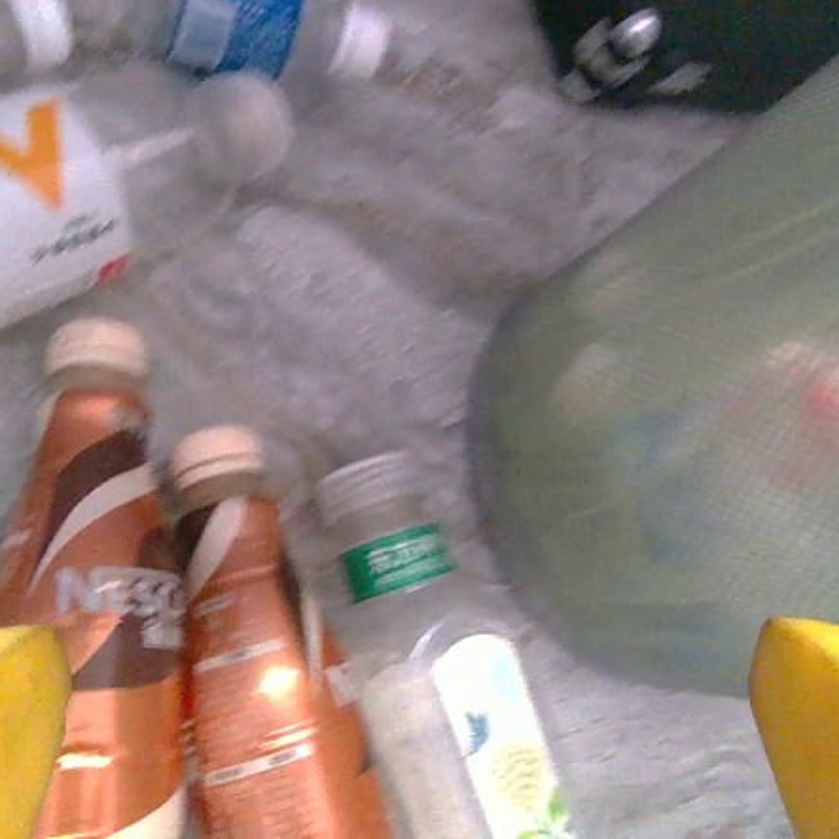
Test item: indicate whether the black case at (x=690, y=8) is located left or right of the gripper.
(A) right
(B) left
(A) right
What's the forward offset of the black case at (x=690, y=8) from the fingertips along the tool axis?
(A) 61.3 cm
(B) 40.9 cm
(B) 40.9 cm
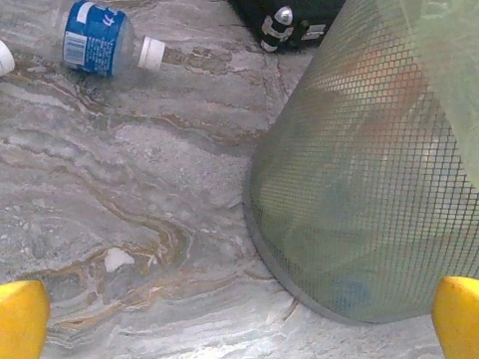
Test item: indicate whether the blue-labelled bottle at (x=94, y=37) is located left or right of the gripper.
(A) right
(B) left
(B) left
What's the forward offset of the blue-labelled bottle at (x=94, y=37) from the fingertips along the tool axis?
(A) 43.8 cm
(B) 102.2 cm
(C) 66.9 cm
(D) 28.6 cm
(D) 28.6 cm
